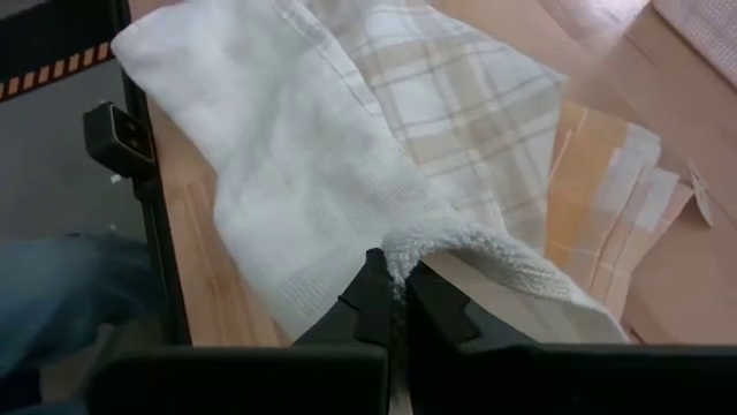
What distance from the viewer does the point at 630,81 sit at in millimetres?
306

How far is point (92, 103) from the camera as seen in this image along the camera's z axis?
1359 millimetres

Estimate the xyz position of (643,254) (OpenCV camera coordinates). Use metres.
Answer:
(0.172, 0.030, 0.231)

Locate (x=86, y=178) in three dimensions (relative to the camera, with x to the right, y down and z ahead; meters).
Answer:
(-0.940, -0.095, 1.243)

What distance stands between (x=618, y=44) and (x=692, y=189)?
14.1 centimetres

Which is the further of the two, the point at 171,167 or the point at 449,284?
the point at 171,167

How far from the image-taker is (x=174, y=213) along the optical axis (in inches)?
12.59

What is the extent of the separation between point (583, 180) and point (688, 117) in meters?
0.12

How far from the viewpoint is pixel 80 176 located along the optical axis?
49.15 inches

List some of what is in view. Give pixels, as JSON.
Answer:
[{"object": "towel", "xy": [288, 150]}]

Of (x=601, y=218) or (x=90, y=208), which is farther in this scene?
(x=90, y=208)

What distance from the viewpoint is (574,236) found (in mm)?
240

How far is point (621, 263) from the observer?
0.23 meters

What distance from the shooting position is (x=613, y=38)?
324 millimetres

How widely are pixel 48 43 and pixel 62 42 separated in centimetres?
6.1

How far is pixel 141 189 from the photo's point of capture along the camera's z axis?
330 mm

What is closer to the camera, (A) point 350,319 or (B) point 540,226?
(A) point 350,319

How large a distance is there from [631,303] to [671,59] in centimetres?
21.3
